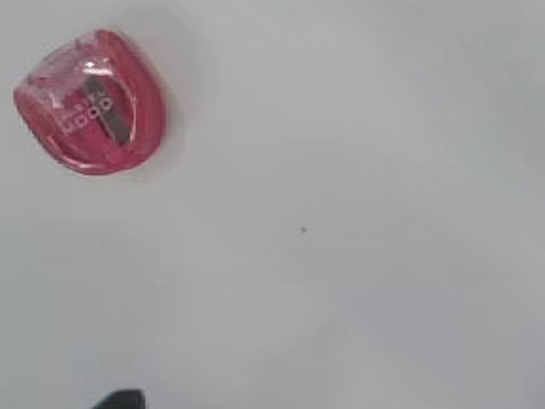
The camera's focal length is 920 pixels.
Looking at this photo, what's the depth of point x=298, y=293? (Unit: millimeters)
302
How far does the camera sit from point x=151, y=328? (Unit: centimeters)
31.4
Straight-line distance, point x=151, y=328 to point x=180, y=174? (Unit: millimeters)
53
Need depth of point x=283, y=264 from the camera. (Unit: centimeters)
30.1
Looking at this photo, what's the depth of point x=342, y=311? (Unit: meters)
0.300
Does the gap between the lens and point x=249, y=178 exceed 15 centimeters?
yes
